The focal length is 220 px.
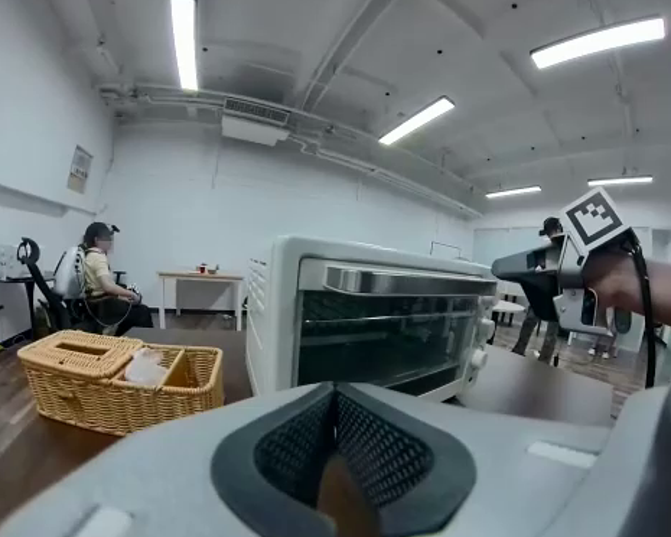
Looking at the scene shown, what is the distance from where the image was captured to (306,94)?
2558 mm

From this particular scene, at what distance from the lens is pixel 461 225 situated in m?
5.529

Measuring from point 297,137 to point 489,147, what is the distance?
3.777m

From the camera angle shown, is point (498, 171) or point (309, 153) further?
point (498, 171)

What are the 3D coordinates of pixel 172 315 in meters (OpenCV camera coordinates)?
(-2.498, 0.701, 2.818)

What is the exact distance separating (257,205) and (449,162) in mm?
4323

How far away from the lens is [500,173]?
4426mm

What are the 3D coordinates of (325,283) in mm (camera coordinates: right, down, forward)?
(-10, 14, 203)

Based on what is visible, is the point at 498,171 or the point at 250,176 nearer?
the point at 250,176

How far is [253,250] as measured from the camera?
3.377 metres

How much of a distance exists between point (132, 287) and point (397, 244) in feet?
14.678

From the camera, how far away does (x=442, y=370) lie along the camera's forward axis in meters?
0.334

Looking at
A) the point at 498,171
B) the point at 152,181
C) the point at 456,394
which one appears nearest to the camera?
the point at 456,394

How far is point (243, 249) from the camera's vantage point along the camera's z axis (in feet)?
10.847

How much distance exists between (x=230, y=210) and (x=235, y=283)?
3.847 feet

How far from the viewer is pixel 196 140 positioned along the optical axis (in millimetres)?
2853

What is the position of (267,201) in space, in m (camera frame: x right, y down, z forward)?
(-1.111, -1.114, 3.426)

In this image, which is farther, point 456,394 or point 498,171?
point 498,171

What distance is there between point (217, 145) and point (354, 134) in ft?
7.662

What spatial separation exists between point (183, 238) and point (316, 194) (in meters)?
2.319

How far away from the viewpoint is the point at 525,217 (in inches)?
166.82

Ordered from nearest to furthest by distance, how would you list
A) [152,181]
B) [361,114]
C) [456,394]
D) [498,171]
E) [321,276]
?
[321,276], [456,394], [152,181], [361,114], [498,171]

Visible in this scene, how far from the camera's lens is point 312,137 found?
3204 mm
